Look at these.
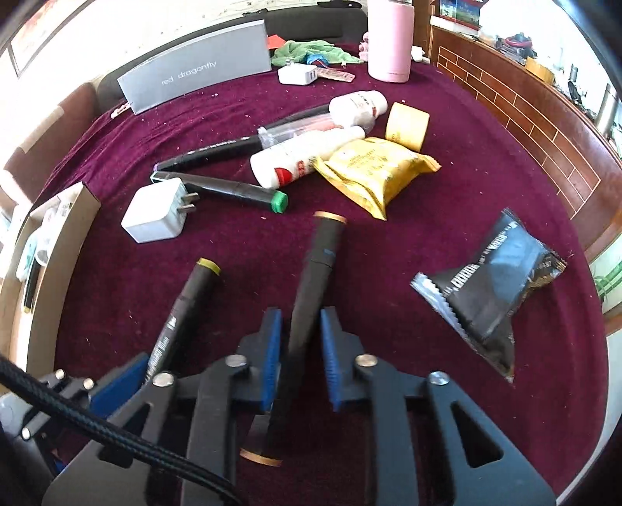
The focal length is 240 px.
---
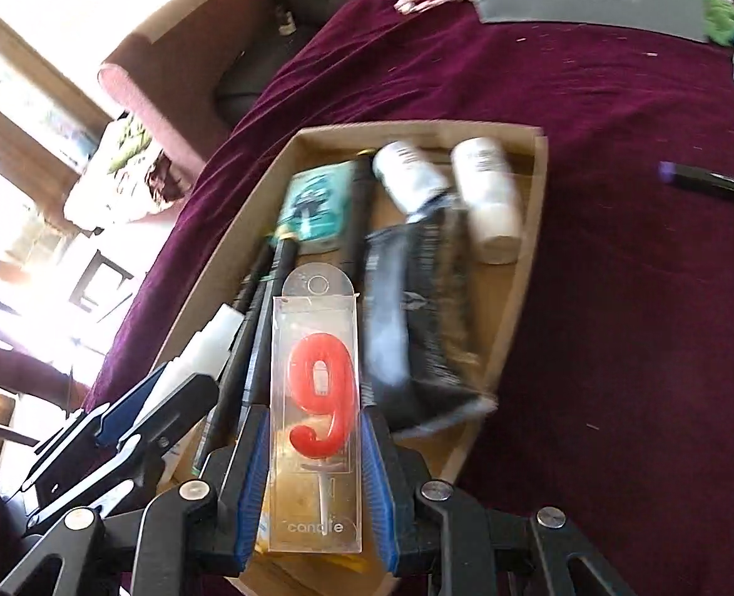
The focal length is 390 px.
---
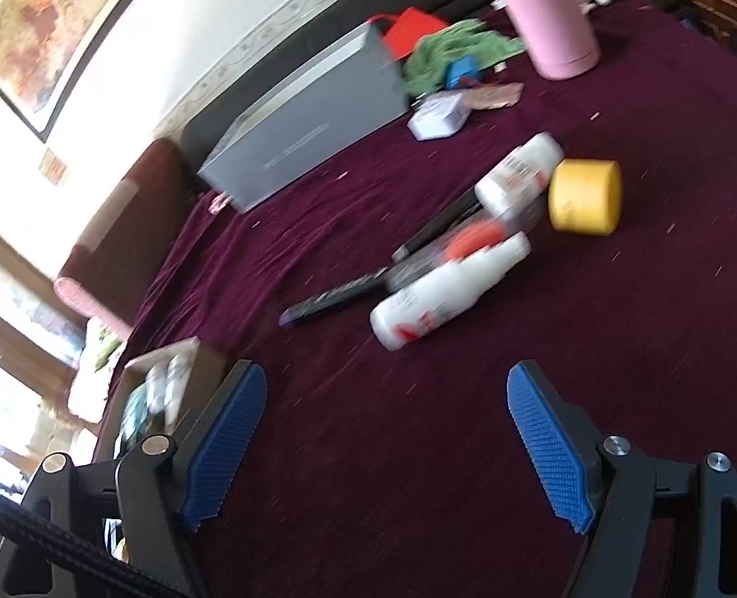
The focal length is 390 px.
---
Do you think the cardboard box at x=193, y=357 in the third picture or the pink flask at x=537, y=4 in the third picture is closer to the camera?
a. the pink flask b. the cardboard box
a
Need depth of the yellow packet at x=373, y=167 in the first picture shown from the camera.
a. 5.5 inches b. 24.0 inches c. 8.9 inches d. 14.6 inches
a
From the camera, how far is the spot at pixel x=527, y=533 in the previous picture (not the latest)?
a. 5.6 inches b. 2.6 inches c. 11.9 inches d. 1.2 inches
b
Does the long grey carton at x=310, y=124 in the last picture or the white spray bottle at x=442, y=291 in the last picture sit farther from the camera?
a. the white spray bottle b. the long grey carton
b
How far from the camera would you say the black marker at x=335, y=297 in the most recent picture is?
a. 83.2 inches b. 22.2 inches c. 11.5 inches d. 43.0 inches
c
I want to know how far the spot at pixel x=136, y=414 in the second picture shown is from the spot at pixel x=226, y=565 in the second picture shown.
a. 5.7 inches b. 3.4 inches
a
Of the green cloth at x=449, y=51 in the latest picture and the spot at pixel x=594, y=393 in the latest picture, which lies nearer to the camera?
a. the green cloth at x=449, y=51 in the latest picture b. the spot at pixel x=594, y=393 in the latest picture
b
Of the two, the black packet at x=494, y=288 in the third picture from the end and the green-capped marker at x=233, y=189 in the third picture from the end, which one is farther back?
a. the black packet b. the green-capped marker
b
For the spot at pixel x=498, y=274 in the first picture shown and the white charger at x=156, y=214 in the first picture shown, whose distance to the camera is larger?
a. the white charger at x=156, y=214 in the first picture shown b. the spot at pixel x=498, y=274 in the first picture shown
a
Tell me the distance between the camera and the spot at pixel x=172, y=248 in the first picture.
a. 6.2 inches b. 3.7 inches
a
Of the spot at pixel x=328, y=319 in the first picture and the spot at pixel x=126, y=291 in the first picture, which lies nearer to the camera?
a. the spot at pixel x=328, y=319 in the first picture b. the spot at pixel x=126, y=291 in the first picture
a
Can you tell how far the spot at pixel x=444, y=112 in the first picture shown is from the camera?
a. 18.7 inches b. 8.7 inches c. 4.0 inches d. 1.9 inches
b
